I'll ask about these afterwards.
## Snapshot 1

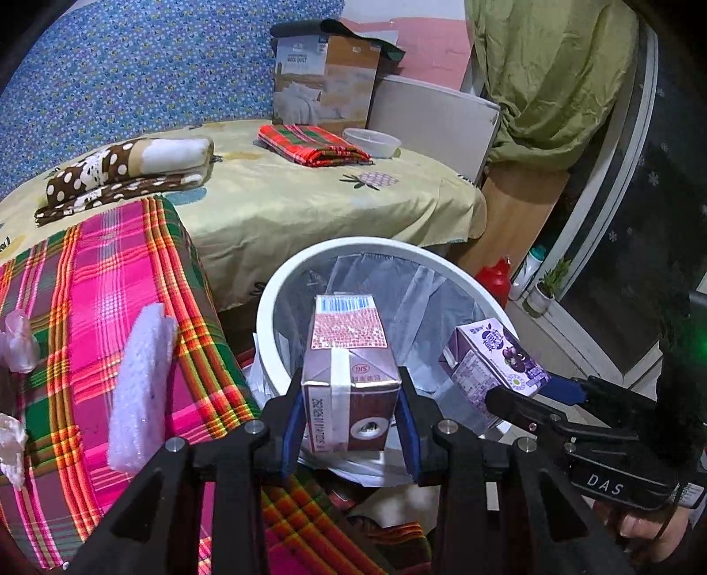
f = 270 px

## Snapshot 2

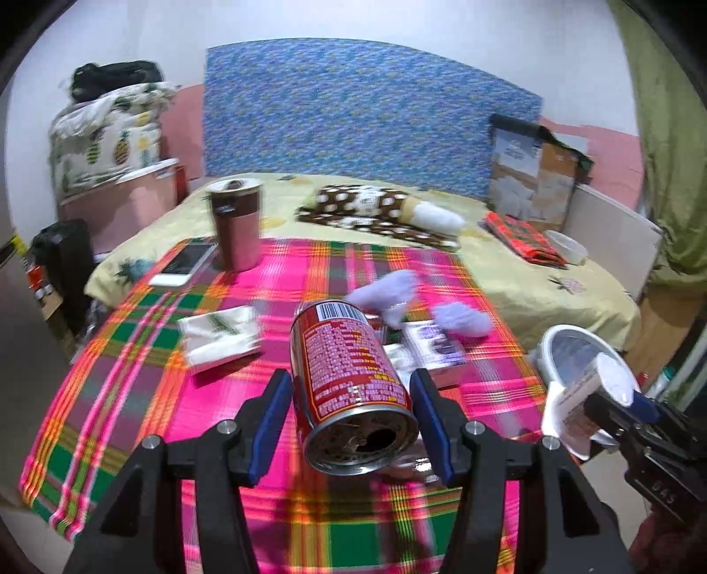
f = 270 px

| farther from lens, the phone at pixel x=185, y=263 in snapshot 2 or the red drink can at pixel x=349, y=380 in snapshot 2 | The phone |
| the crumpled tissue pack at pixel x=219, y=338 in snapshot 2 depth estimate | 24 cm |
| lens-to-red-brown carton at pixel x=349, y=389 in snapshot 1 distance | 9 cm |
